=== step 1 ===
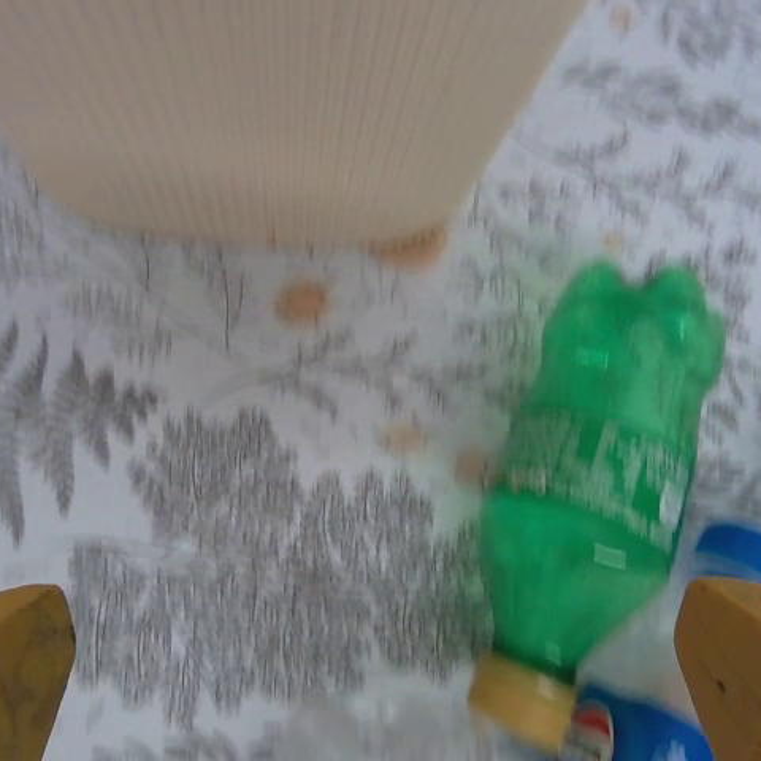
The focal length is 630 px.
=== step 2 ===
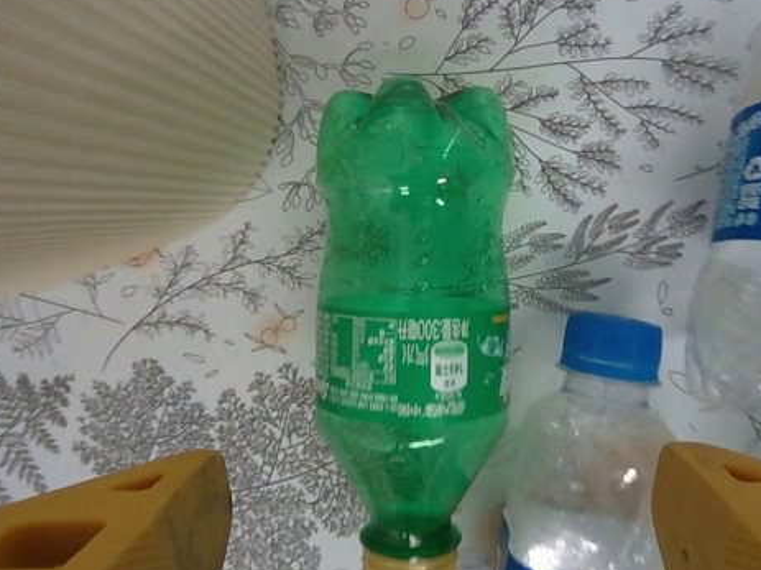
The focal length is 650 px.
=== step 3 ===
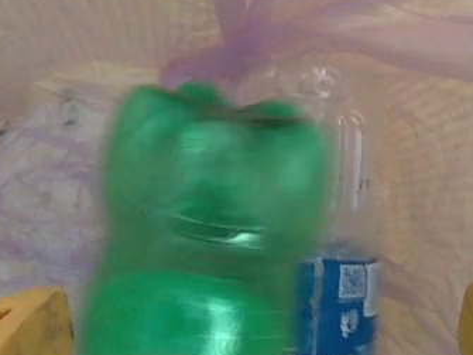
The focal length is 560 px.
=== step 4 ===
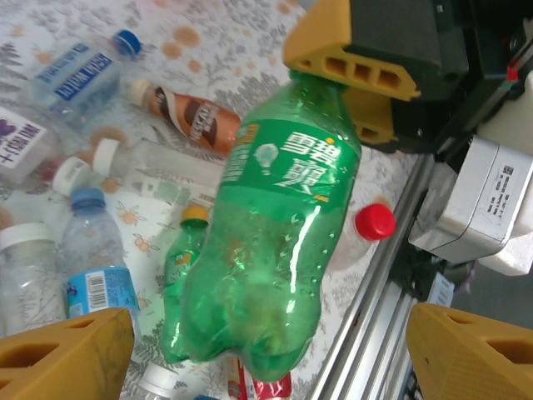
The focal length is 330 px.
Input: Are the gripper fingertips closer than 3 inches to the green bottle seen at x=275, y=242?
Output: Yes
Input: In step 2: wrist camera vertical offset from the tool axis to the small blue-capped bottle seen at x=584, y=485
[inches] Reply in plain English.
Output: To bring the jaws onto the small blue-capped bottle seen at x=584, y=485 vertically in the wrist view, the gripper should travel 2.8 inches down.
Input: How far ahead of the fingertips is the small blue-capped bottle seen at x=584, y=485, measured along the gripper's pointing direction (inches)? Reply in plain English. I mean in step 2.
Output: Only counting the approach direction, the small blue-capped bottle seen at x=584, y=485 is forward of the fingertip plane by 2.7 inches.
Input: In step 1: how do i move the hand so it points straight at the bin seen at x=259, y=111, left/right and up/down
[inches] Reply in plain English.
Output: The in-plane displacement between the gripper axis and the bin seen at x=259, y=111 amounts to 1.3 inches left and 2.6 inches up.
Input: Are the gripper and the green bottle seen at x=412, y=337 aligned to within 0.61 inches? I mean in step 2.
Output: No
